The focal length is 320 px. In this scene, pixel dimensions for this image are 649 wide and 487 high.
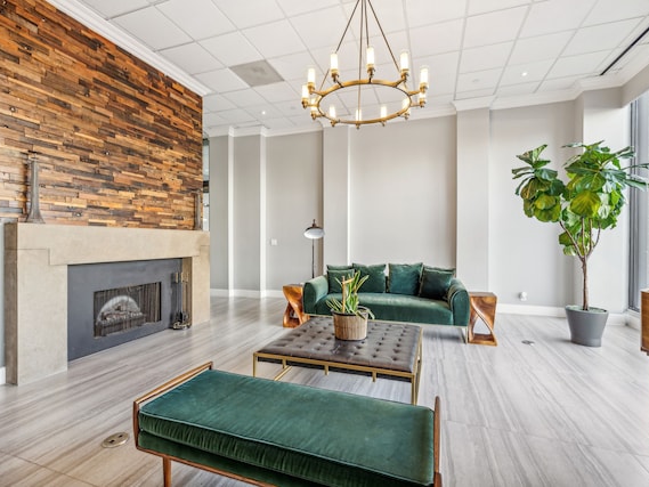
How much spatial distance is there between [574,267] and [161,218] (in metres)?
6.24

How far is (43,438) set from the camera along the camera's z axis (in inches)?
77.9

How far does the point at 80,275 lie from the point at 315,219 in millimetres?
4091

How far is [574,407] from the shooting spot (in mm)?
2313

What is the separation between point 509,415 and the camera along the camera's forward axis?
7.27ft

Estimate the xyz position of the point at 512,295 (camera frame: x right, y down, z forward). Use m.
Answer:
(3.19, 0.89, 5.31)

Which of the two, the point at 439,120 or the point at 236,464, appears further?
the point at 439,120

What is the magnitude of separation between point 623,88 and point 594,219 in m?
2.38

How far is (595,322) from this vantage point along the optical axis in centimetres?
359

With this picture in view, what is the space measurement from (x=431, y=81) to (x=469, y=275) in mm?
3132

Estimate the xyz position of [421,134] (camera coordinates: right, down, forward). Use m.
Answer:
(1.79, -2.01, 5.77)

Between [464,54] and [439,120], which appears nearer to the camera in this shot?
[464,54]

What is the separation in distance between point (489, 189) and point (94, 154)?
222 inches

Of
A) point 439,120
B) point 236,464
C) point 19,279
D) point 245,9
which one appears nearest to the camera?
point 236,464

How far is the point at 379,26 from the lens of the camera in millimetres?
3171

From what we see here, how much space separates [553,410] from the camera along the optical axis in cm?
228

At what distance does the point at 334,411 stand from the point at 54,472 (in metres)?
1.55

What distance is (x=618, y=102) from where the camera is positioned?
453cm

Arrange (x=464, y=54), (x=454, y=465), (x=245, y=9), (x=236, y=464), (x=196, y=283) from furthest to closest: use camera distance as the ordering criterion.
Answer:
(x=196, y=283) → (x=464, y=54) → (x=245, y=9) → (x=454, y=465) → (x=236, y=464)

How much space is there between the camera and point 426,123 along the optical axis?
18.8 ft

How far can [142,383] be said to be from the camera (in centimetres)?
273

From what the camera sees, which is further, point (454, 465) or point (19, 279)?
point (19, 279)

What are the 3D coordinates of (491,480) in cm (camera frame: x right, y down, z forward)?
(86, 122, 161)
